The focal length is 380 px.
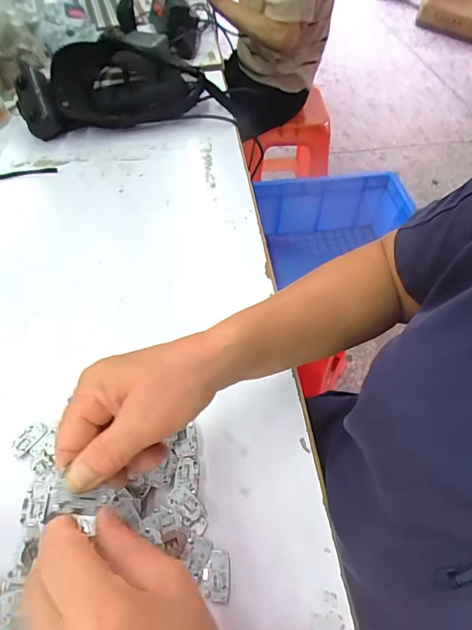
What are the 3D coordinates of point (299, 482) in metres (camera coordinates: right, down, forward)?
(0.052, 0.136, 0.313)

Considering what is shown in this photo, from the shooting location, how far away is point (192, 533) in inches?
11.22

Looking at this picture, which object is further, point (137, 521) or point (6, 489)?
point (6, 489)

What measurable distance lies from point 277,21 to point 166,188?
0.713m

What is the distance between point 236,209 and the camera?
1.655 feet

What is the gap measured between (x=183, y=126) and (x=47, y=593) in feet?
2.022

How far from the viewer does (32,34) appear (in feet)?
2.388

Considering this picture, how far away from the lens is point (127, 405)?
0.712 feet

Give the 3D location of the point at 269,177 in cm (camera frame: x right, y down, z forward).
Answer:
(15.3, -62.9, 176.4)

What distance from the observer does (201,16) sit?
0.821 meters

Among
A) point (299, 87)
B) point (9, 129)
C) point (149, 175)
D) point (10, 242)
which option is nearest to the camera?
point (10, 242)

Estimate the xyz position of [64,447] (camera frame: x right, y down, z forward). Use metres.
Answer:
(-0.100, 0.077, 0.224)

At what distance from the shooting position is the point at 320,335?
0.311m

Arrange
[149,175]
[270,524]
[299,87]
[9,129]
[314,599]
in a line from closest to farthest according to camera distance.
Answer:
[314,599]
[270,524]
[149,175]
[9,129]
[299,87]

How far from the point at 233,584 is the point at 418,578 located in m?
0.138

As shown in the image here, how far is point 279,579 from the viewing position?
0.275 metres

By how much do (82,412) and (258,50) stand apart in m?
1.085

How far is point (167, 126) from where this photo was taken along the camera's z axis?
614 mm

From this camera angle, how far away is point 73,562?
16.7cm

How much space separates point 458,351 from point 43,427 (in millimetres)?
323

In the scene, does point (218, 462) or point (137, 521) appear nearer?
point (137, 521)

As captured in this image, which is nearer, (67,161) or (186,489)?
(186,489)

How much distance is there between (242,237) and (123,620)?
397 millimetres
